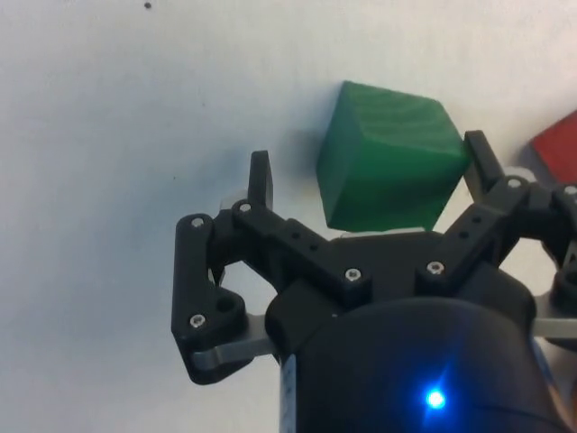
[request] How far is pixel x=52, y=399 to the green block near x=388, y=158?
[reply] 32.4 centimetres
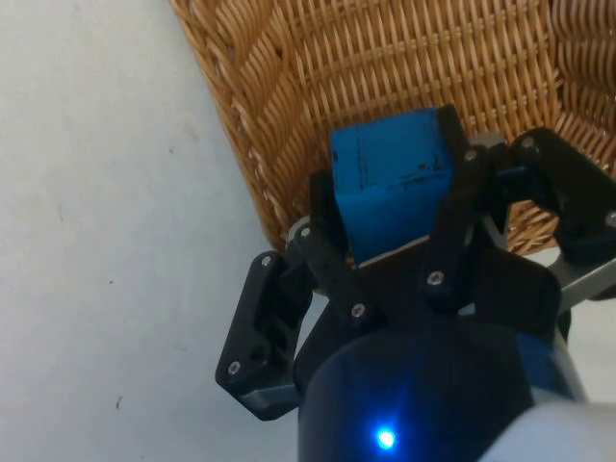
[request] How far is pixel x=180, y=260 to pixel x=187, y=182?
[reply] 5.9 centimetres
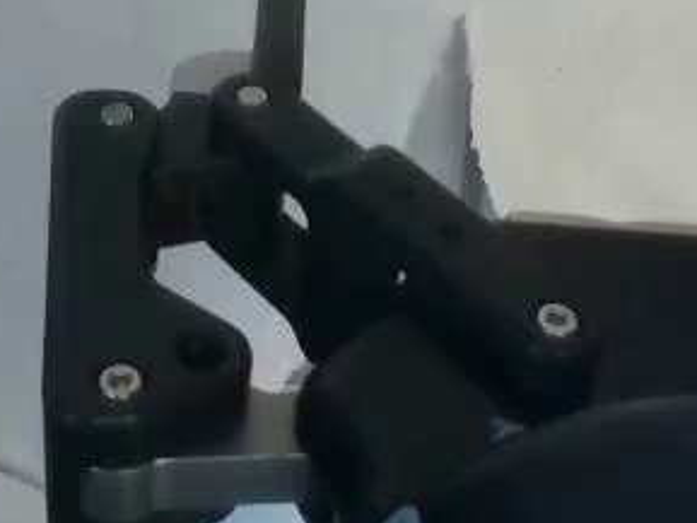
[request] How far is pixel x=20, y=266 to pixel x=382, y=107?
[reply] 16.2 centimetres
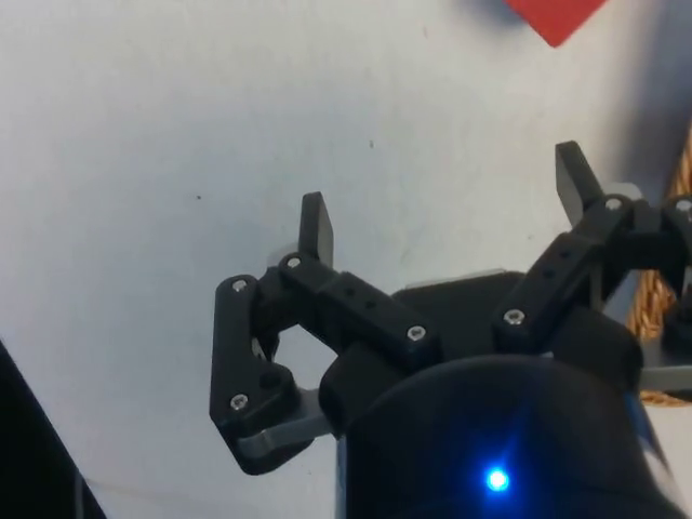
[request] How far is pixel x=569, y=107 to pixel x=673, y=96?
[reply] 5.7 centimetres
